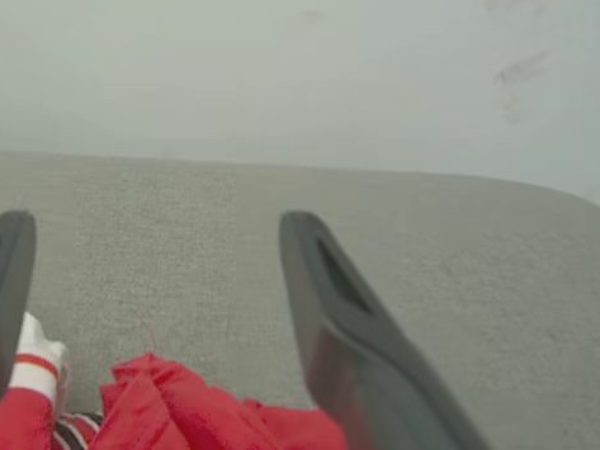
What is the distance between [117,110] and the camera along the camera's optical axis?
0.642 metres

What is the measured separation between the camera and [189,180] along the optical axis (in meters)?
0.449

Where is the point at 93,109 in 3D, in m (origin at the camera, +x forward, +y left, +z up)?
(0.637, 0.221, 0.125)

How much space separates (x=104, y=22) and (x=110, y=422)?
49.3cm

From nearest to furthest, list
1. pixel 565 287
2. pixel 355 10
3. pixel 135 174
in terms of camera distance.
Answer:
1. pixel 565 287
2. pixel 135 174
3. pixel 355 10

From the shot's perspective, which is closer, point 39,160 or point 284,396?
point 284,396

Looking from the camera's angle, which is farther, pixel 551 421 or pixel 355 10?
pixel 355 10

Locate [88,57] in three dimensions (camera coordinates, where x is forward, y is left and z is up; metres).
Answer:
(0.605, 0.216, 0.174)

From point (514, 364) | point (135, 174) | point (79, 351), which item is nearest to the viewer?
point (79, 351)

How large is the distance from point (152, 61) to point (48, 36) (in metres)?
0.110

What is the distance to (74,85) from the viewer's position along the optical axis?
2.032 feet

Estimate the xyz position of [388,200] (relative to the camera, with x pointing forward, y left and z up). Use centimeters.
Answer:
(46.1, -6.0, 1.8)

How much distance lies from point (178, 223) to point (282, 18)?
30.6 cm

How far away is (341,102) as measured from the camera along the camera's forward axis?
0.670 metres

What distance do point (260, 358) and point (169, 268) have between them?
3.17 inches

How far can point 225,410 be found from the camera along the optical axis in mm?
201

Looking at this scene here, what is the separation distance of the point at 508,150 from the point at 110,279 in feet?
1.701

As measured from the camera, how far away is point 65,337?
291 millimetres

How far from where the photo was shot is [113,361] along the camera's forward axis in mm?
285

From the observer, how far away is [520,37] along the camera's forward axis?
0.656 meters

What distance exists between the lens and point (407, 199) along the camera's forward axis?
46.9cm

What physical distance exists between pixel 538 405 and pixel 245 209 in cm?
19.9
